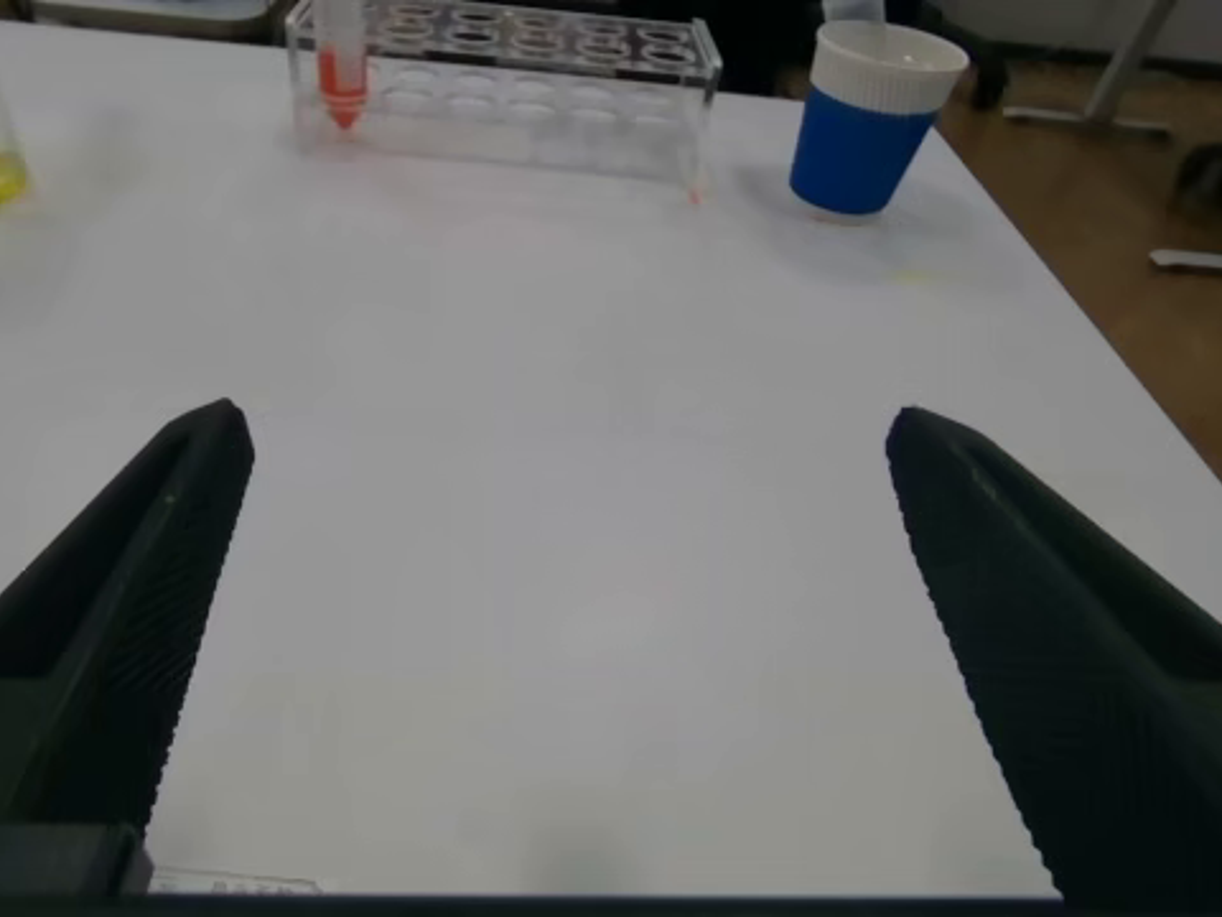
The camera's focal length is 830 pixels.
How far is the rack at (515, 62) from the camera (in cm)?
48.4
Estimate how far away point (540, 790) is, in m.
0.23
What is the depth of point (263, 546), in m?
0.28
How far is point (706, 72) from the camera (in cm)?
46.8
